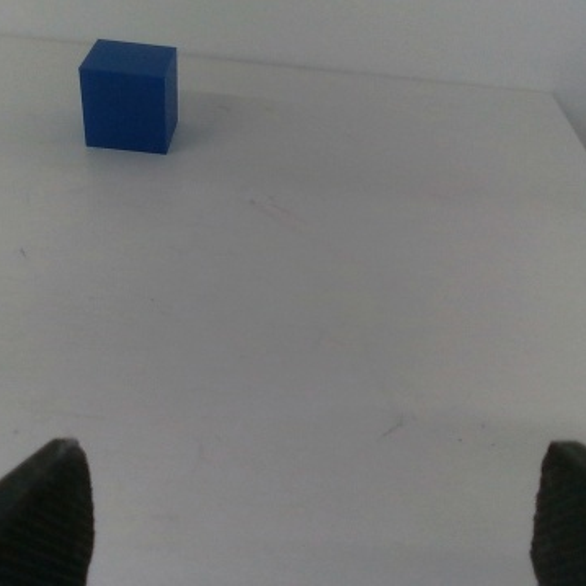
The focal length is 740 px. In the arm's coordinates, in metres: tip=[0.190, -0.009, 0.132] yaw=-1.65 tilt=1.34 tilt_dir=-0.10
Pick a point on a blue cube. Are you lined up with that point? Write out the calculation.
Blue cube: at (128, 71)
Going straight down, the gripper lands: below the image
Error right in the image ≈ -0.092 m
Error up in the image ≈ 0.360 m
Image right, in the arm's axes = (cos(yaw), sin(yaw)) = (cos(-1.65), sin(-1.65)) = (-0.079, -0.997)
Image up, in the arm's axes = (-sin(yaw), cos(yaw)) = (0.997, -0.079)
Move = error right × image right + error up × image up = -0.092 × (-0.079, -0.997) + 0.360 × (0.997, -0.079) = (0.366, 0.063) m
New position = tip + move = (0.190, -0.009) + (0.366, 0.063) = (0.556, 0.054) m
Distance to move = √(0.366² + 0.063²) = 0.371 m
Lined up (within 0.02 m)? 0.371 ≥ 0.02, so no
